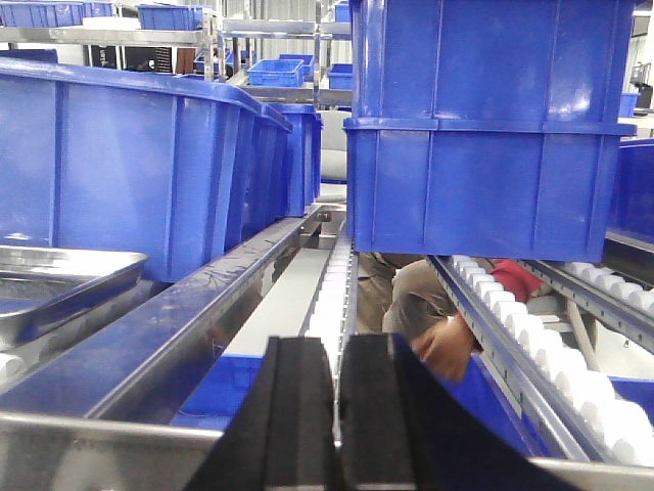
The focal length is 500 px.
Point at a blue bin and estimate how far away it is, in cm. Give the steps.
Location: (121, 161)
Endpoints: (127, 250), (146, 77)
Apparent size = sqrt((146 - 127)^2 + (250 - 77)^2) = 174 px
Actual size: about 14.1 cm
Distance = focal length * actual size / apparent size = 500 * 14.1 / 174 = 40.5 cm
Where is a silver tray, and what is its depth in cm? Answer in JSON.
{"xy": [48, 285], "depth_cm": 40.7}
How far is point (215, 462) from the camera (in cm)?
7.3
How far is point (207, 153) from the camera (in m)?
0.406
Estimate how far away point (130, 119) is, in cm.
40.2
